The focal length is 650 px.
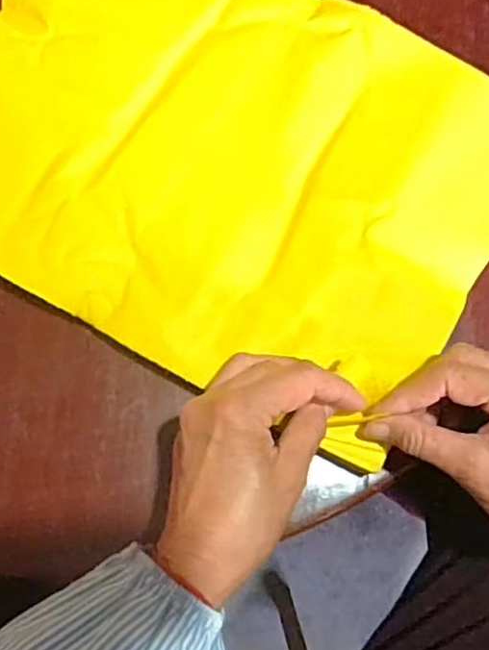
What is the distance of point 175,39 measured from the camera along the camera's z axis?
1.450 ft

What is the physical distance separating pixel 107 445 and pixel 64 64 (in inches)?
9.44

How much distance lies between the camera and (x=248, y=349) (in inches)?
15.55

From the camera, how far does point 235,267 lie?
0.41m

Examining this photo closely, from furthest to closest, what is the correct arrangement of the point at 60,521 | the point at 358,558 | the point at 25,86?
the point at 358,558 → the point at 25,86 → the point at 60,521

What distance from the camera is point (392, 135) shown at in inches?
17.07

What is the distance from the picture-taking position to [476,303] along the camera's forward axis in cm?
43.3

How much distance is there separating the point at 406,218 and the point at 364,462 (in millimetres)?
154

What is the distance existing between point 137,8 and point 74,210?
0.456 ft

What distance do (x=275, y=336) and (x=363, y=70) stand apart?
187 mm

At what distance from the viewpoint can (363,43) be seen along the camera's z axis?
1.474ft

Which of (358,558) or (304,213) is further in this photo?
(358,558)

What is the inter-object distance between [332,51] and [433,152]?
0.312 feet

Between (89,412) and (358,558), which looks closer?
(89,412)

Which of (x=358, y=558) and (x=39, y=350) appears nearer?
(x=39, y=350)

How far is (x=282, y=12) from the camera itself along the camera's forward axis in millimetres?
452

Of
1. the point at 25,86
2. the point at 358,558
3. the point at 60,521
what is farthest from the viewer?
the point at 358,558

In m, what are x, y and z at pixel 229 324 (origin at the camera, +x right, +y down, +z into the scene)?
(-0.009, 0.001, 0.401)

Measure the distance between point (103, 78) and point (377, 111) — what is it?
0.576 feet

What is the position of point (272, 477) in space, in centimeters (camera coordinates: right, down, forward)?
(1.4, 7.6, 31.8)

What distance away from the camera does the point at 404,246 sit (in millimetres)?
412

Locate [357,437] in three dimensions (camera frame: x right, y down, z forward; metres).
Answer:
(0.067, 0.067, 0.382)

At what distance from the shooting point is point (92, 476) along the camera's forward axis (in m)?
0.39
